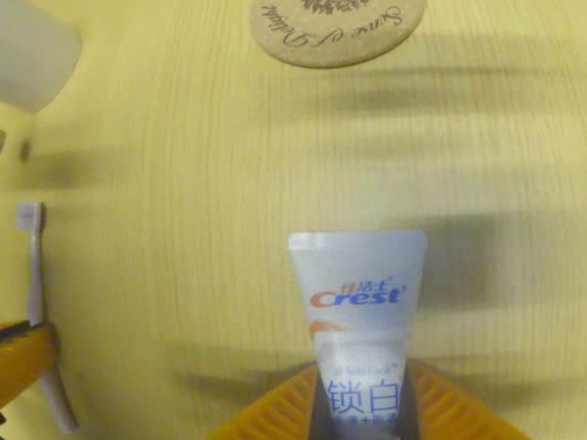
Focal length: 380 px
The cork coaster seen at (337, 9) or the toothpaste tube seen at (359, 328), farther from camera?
cork coaster
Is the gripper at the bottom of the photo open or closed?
Closed around an object
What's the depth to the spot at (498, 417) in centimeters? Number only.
8.9
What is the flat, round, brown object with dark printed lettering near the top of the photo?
It appears to be a cork coaster.
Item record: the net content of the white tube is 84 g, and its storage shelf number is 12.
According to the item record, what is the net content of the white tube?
84 g
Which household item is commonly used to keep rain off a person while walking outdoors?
An umbrella
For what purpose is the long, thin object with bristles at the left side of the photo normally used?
Brushing teeth
